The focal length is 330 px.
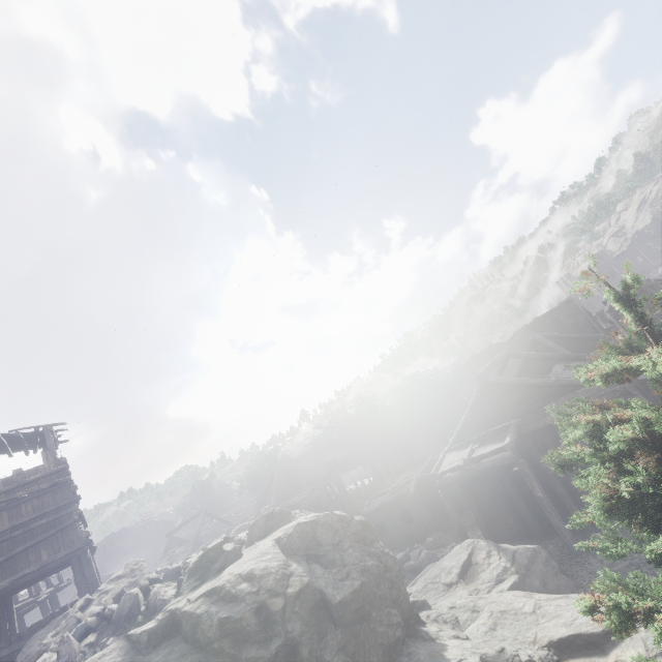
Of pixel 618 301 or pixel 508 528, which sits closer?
pixel 618 301

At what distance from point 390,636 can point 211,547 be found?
4924mm

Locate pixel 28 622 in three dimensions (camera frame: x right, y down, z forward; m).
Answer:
(-42.22, 40.63, 46.19)

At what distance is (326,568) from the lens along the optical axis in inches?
327

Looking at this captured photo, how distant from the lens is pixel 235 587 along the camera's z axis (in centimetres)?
690

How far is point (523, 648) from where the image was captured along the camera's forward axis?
8094mm

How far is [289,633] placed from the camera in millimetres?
6348

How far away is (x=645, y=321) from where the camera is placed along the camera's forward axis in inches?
150

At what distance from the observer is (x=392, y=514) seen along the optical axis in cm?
2422

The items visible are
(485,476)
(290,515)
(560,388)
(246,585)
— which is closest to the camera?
(246,585)

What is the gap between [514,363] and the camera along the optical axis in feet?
237

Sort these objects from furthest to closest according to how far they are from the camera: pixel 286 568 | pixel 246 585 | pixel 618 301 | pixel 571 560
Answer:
pixel 571 560, pixel 286 568, pixel 246 585, pixel 618 301

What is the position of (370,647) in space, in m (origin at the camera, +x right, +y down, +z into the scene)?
(0.89, 7.04, 7.38)

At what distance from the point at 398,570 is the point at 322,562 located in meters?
2.66

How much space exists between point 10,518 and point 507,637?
18.1m

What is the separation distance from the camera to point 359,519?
396 inches

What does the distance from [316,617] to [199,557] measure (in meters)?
3.61

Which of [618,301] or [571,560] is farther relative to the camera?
[571,560]

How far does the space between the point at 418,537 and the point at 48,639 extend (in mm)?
20332

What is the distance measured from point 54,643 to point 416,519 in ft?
65.7

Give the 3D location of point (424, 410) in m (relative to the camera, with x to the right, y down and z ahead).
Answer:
(10.98, 9.28, 38.81)

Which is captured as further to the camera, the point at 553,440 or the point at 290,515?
the point at 553,440

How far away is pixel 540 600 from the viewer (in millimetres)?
9938
